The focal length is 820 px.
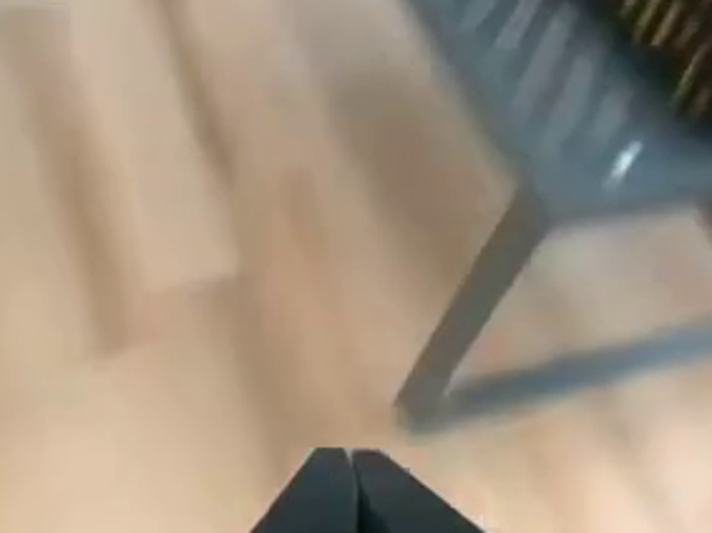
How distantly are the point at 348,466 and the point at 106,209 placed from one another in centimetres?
26.9

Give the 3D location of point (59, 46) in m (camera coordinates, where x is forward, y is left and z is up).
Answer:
(0.391, 0.143, 0.106)

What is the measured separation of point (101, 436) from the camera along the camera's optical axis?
282 mm

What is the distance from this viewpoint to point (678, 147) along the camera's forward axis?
0.227 meters

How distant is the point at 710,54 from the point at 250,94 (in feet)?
0.763

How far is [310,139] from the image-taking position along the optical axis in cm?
39.2

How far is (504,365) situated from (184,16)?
0.239 meters

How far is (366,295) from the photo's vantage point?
0.347 meters

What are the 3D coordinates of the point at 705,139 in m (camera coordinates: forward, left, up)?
(0.230, -0.092, 0.033)

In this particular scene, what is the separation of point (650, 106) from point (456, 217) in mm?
156

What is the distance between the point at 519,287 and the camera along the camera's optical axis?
368 millimetres

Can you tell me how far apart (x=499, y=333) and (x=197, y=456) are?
0.140 metres

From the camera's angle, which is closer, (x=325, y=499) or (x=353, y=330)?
(x=325, y=499)

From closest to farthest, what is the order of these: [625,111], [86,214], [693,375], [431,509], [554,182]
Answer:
[431,509]
[554,182]
[625,111]
[86,214]
[693,375]

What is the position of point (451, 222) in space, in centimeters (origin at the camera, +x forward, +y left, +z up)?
(38.3, -4.3, 1.9)

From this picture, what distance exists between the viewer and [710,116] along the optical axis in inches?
8.88

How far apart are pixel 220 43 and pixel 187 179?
0.093 meters

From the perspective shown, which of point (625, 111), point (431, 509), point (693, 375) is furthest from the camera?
point (693, 375)

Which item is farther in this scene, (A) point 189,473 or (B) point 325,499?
(A) point 189,473

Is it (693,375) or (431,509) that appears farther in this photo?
(693,375)

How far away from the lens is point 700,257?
0.406 m

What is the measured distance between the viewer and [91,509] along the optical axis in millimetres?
265

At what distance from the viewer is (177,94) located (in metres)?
0.390
